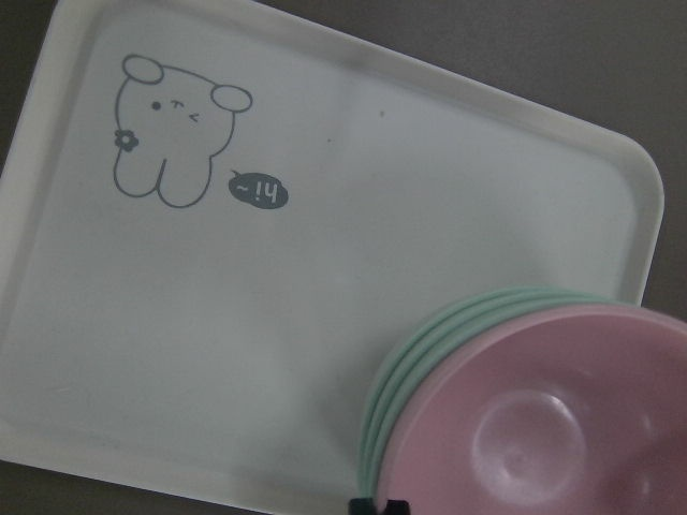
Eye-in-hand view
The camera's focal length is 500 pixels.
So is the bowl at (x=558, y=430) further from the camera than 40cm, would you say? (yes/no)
No.
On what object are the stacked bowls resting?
On the white tray.
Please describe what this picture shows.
The picture shows a stack of bowls, with a pink one on top of green ones, on a white tray decorated with a cartoon animal and the word "hi", set on a dark surface.
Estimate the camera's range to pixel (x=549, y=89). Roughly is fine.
26cm.
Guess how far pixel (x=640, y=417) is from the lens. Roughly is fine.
20cm.
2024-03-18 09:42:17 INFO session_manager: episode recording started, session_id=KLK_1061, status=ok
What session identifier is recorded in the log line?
KLK_1061
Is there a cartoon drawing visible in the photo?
Yes, there is.
